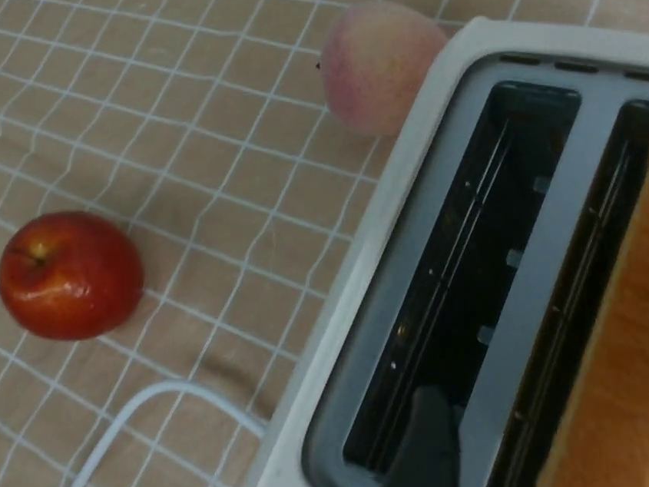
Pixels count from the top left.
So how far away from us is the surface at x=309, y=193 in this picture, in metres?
0.459 metres

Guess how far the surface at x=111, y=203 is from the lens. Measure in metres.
0.538 metres

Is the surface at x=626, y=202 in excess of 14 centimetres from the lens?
yes

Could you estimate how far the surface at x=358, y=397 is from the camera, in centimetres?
19.5 centimetres

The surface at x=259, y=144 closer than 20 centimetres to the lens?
no

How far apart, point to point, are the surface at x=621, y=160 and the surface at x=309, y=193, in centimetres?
27.2 centimetres

